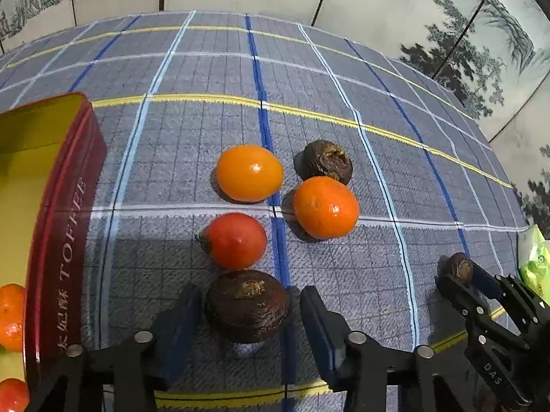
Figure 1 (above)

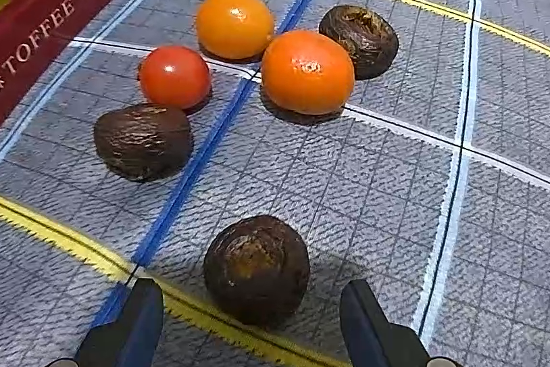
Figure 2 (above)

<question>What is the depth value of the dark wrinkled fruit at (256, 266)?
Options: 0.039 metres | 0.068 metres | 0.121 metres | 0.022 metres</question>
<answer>0.121 metres</answer>
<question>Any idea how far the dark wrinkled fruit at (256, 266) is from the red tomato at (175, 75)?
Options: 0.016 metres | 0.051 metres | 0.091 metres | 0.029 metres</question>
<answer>0.091 metres</answer>
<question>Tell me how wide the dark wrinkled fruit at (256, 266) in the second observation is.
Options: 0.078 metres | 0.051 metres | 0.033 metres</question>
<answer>0.033 metres</answer>
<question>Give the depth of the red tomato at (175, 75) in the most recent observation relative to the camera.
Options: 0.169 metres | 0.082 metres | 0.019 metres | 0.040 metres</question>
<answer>0.169 metres</answer>
